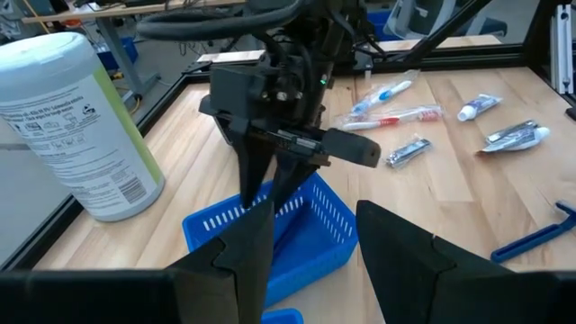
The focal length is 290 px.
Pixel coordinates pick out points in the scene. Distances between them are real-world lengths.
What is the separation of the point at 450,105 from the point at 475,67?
164mm

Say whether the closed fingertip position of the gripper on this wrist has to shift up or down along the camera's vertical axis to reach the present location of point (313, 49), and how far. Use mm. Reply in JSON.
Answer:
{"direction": "up", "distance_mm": 114}

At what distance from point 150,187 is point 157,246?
0.086 m

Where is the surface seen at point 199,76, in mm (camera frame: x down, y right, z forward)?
(-209, -217, 692)

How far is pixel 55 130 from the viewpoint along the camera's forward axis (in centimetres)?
29.4

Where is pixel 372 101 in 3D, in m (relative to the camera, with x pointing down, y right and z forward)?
(-0.116, 0.148, 0.529)

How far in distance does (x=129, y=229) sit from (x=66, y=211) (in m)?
0.102

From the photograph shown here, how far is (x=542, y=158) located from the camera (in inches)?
15.05

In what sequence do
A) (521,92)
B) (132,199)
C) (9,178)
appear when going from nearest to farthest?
(132,199) < (521,92) < (9,178)

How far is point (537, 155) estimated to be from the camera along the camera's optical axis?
38.9 centimetres

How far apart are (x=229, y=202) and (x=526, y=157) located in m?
0.393

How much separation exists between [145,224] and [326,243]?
0.778ft

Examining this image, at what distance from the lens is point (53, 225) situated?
0.378 m

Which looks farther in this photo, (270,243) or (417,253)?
(270,243)

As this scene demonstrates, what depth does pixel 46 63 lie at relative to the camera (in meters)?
0.269

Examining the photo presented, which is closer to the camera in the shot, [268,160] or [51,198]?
[268,160]

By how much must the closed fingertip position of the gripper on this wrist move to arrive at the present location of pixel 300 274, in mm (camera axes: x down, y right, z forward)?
(77, -2, 145)

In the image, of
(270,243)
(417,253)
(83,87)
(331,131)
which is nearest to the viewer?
(417,253)

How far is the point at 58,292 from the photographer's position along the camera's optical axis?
35mm

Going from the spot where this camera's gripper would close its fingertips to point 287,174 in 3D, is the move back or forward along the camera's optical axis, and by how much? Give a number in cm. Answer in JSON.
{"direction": "forward", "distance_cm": 15.2}

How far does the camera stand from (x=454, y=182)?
1.217 ft

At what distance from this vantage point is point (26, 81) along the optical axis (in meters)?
0.265

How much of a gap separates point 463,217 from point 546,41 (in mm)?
439

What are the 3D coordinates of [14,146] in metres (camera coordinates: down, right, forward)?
(-0.154, -2.292, 2.398)

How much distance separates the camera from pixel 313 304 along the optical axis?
0.277 m

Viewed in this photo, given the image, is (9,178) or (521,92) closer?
(521,92)

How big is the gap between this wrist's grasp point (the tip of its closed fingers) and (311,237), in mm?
232
